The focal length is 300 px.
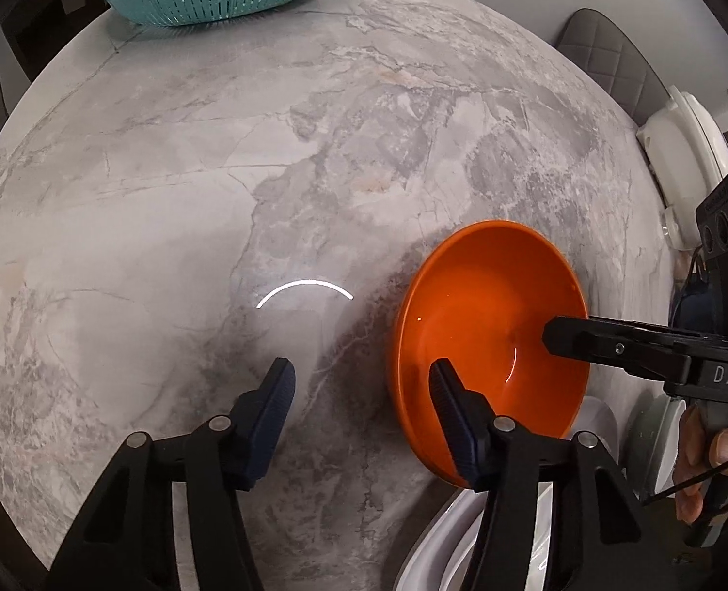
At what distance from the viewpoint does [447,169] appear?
16.2 cm

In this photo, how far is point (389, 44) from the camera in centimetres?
16.6

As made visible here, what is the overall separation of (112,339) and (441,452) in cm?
16.2

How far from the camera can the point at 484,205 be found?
0.17 metres

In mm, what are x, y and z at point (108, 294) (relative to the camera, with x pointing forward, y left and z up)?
(109, 128, 0)

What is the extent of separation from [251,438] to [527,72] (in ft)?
1.18

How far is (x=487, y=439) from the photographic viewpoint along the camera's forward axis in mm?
70

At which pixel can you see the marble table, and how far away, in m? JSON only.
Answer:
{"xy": [176, 172], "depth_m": 0.123}

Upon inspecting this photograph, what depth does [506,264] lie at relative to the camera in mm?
132

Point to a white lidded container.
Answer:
[685, 148]

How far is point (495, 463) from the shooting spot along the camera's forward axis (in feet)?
0.21

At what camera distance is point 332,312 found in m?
0.14

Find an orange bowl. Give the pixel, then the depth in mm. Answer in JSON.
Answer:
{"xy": [487, 318], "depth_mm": 147}

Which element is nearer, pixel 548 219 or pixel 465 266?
pixel 465 266

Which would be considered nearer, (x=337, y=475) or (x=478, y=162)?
(x=337, y=475)

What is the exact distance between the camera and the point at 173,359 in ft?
0.38

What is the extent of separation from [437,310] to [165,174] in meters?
0.16

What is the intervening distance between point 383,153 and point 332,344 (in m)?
0.10

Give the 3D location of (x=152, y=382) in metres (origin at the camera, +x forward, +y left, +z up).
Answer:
(0.112, 0.100, -0.042)
